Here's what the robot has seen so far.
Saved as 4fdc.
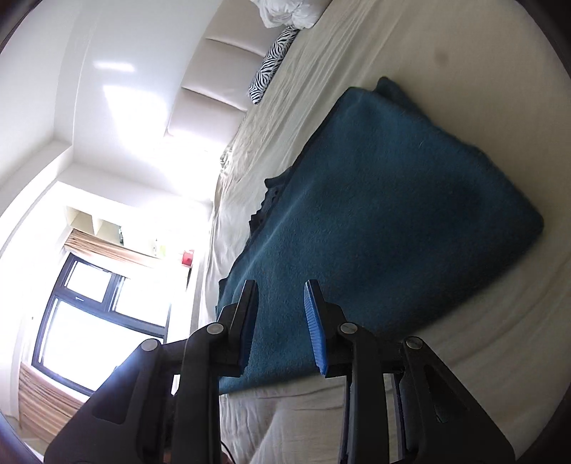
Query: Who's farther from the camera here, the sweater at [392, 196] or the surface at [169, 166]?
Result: Looks like the surface at [169, 166].
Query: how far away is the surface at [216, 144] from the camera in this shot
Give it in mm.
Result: Estimated at 1726 mm.
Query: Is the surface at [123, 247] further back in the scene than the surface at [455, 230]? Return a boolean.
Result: True
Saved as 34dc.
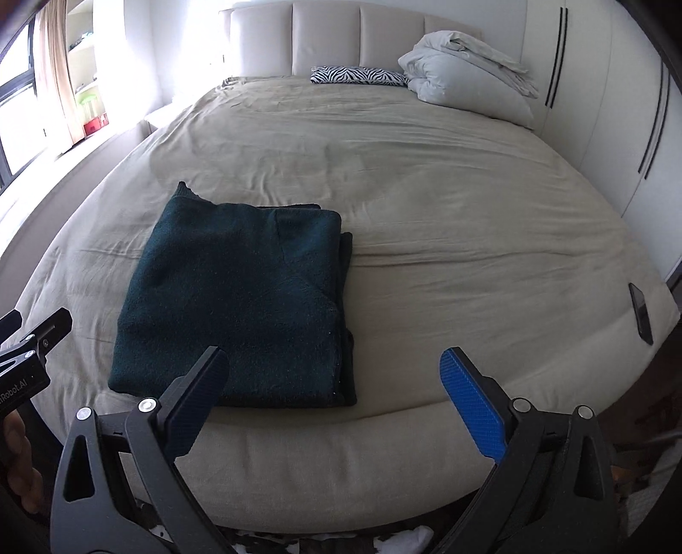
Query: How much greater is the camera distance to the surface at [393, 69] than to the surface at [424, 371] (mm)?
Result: It's 1141 mm deeper.
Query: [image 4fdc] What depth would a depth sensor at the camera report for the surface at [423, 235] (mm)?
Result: The camera is 106 mm from the surface at [423, 235].
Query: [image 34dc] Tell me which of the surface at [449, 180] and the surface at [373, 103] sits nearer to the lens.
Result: The surface at [449, 180], I think.
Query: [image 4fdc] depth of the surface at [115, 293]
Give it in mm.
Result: 2178 mm or so.
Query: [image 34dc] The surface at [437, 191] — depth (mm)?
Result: It's about 508 mm away.
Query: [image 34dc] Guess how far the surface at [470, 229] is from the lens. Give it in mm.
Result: 435 mm.
